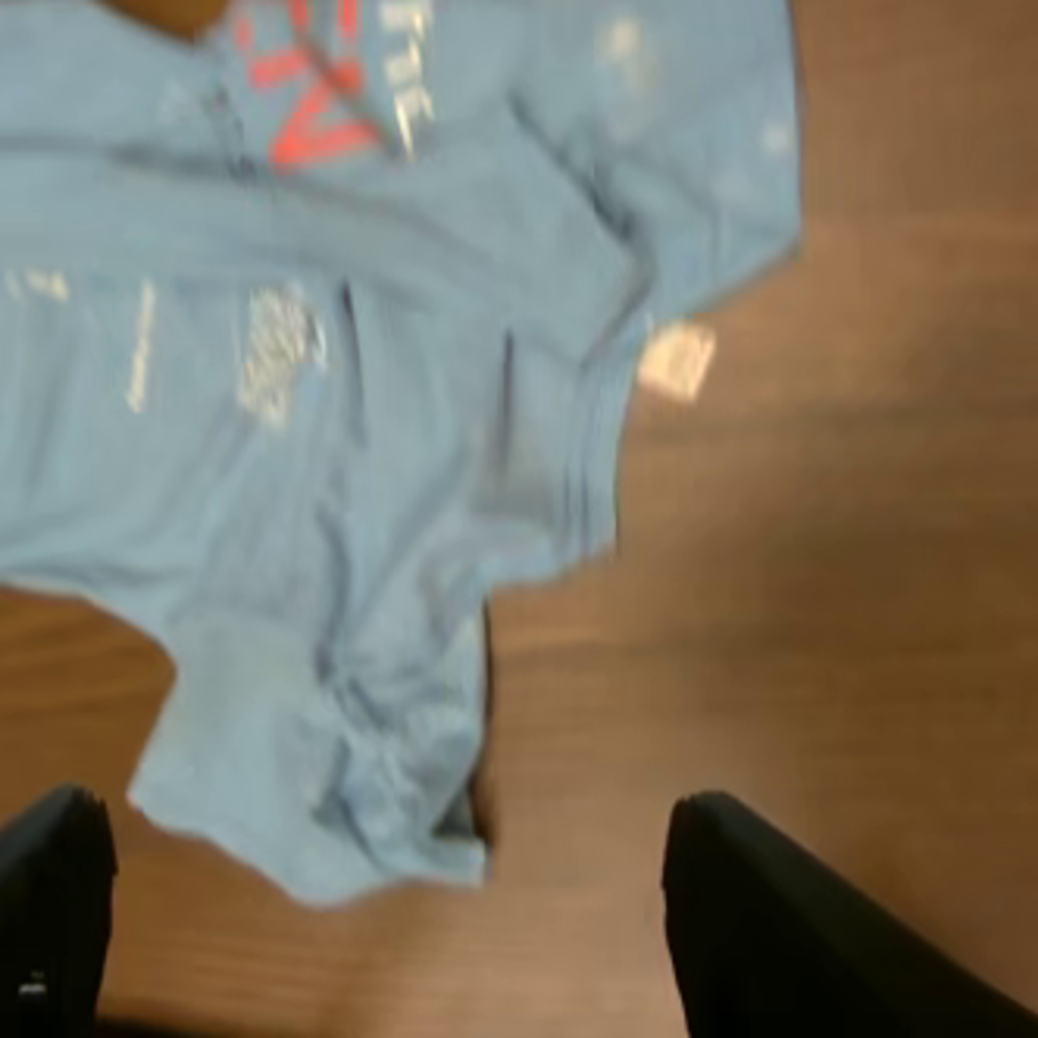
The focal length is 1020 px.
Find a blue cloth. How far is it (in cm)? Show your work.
Pixel: (132, 320)
Edges: (138, 30), (225, 847)
Size in the image = sqrt((225 - 138)^2 + (847 - 30)^2) = 822 px
Physical size ≈ 38.8 cm
Depth = focal length * physical size / size in the image = 1020 * 38.8 / 822 = 48.1 cm
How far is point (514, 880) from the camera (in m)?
0.437
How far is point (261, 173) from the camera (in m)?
0.465
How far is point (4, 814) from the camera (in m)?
0.519
